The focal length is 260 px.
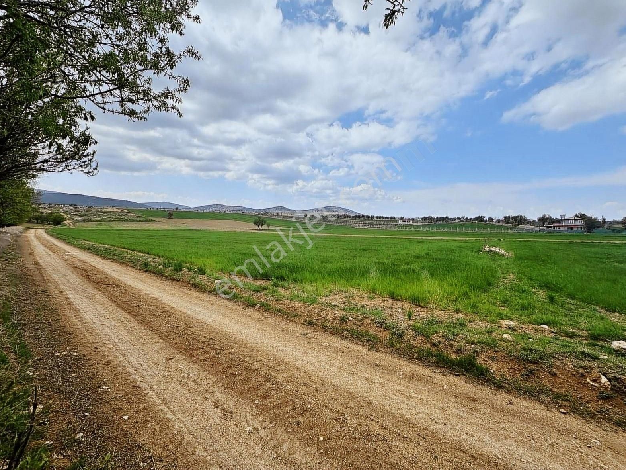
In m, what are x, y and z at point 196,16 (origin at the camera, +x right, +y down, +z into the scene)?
(-2.92, -5.45, 6.47)

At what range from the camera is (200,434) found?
10.0 ft

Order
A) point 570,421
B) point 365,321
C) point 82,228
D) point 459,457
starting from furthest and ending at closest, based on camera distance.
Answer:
point 82,228 → point 365,321 → point 570,421 → point 459,457

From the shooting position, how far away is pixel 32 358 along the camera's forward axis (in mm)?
4443

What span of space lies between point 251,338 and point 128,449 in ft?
10.0

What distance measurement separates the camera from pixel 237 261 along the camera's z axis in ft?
49.8

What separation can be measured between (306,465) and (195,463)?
1152 mm

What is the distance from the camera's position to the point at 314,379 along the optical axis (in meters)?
4.23

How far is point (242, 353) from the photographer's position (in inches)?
198

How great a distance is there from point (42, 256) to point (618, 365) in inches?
1028

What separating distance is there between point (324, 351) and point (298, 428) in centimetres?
211

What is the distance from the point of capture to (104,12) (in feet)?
15.2

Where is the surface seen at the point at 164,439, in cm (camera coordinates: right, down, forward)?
(-170, 235, 296)

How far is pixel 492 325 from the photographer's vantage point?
6.58 metres

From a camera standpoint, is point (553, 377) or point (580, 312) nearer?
point (553, 377)

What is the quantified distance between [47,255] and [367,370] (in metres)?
22.7

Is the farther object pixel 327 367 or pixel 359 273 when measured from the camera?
pixel 359 273

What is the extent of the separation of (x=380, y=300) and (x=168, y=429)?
656cm

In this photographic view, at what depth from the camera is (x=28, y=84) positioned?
3676 mm

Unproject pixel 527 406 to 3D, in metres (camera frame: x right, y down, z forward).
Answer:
(3.13, 2.50, 3.75)

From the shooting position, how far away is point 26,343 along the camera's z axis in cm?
498

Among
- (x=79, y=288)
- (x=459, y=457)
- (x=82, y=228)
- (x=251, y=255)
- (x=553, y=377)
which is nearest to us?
(x=459, y=457)

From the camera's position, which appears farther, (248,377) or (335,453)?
(248,377)
